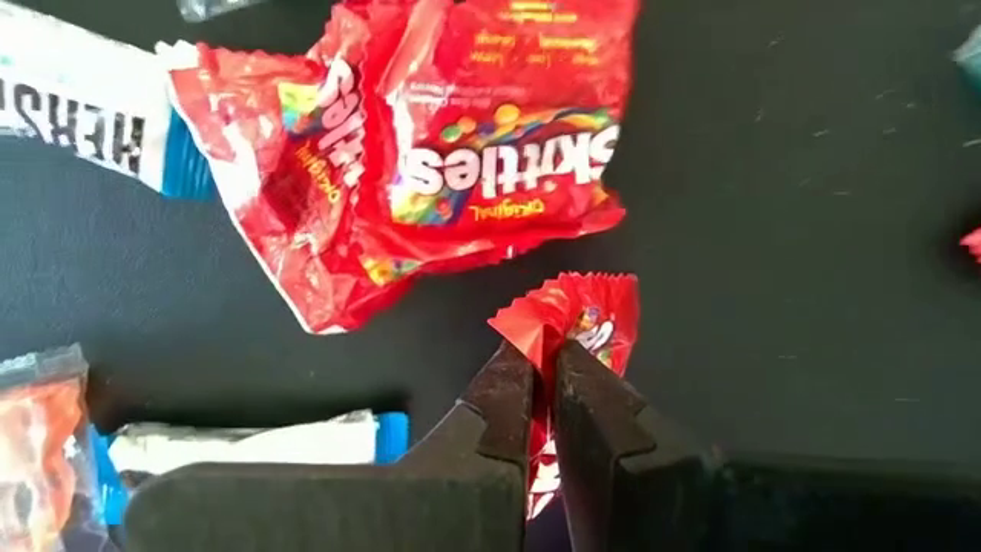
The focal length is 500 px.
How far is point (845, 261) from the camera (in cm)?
17.2
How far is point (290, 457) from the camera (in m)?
0.15
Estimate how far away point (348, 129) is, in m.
0.11
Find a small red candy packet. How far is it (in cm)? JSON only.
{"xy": [584, 307], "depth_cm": 11.5}
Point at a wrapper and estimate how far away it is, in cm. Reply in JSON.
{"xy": [83, 83], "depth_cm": 11.2}
